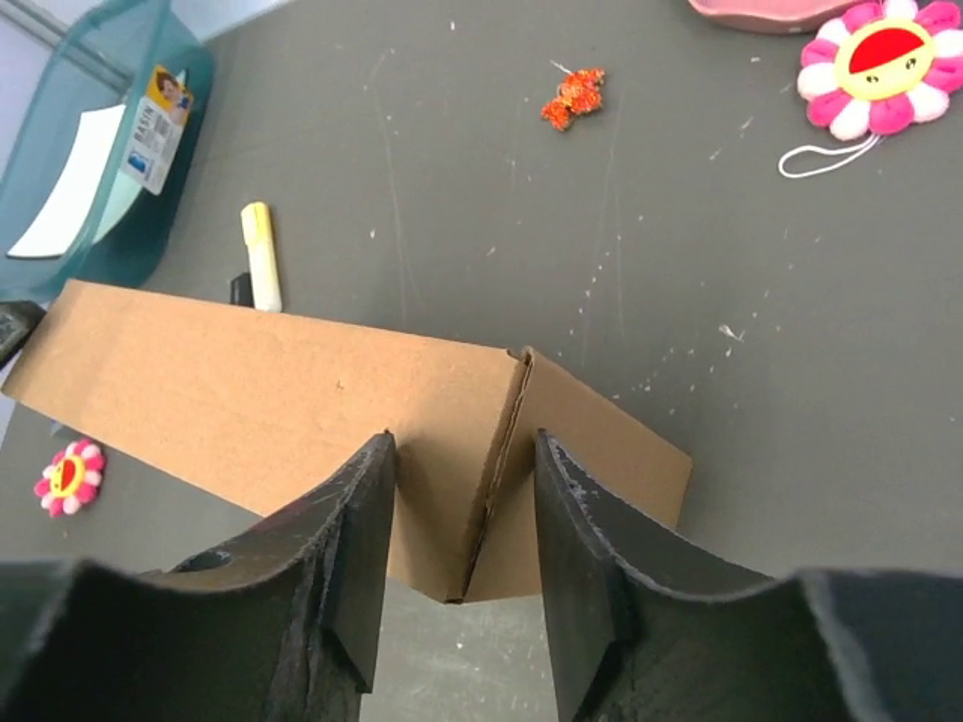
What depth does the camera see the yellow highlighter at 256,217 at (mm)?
511
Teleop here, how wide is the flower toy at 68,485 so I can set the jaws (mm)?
71
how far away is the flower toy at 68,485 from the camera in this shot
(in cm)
54.1
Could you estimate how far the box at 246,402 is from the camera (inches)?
7.3
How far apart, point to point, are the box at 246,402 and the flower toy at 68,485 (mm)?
481
